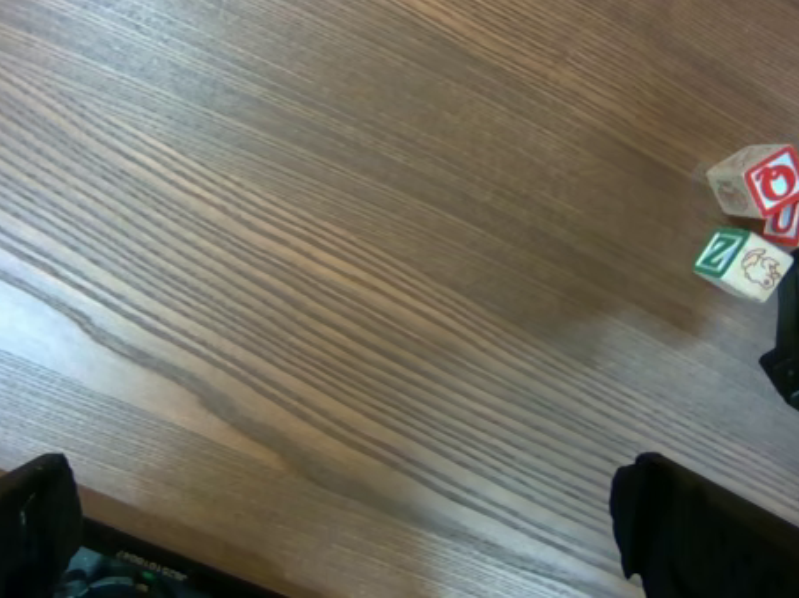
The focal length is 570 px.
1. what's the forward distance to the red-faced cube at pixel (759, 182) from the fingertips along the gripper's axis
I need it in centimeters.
approx. 22.3cm
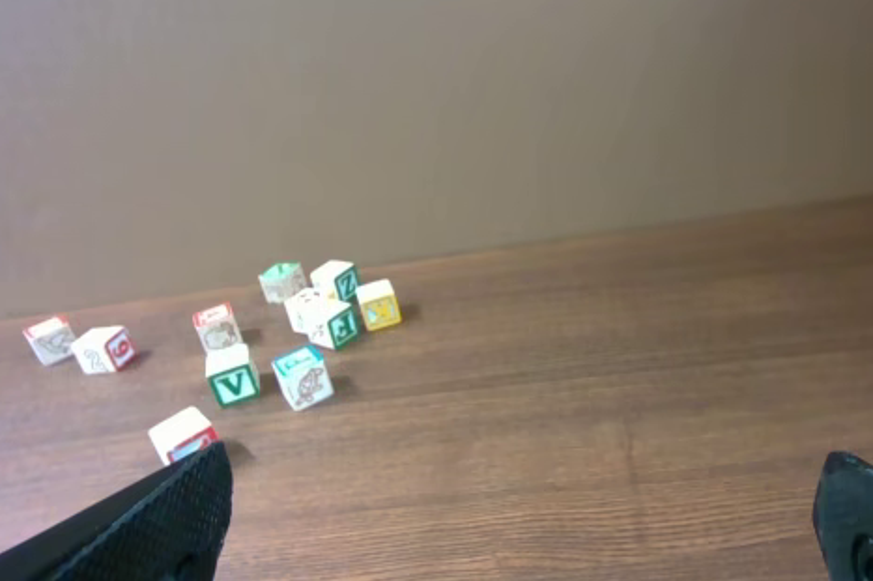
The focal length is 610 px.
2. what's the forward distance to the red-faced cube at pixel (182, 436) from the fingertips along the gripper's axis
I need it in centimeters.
approx. 21.4cm
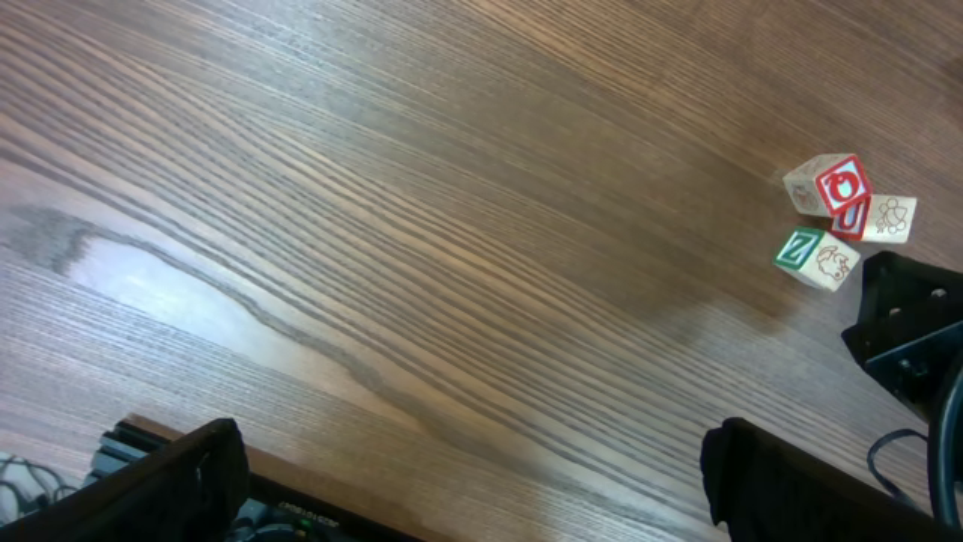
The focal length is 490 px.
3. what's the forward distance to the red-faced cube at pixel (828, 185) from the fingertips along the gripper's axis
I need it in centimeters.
approx. 22.3cm
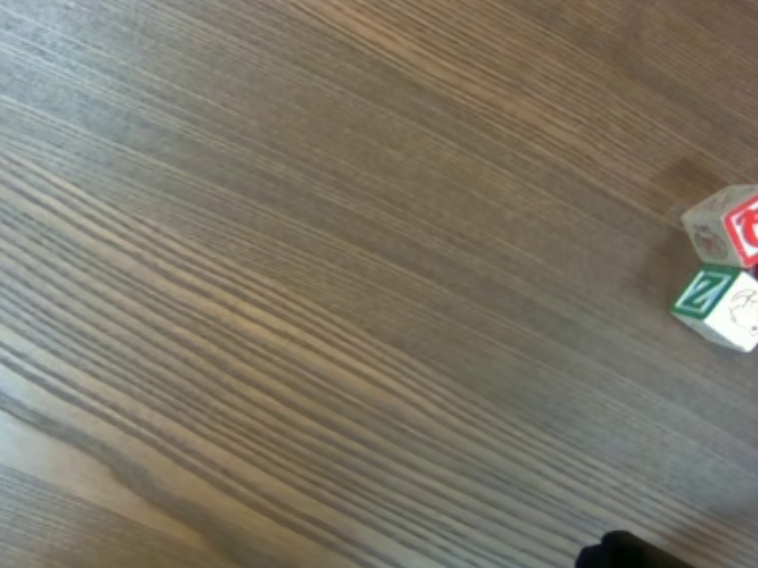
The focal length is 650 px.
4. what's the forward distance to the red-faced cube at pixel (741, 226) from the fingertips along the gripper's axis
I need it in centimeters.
approx. 22.4cm
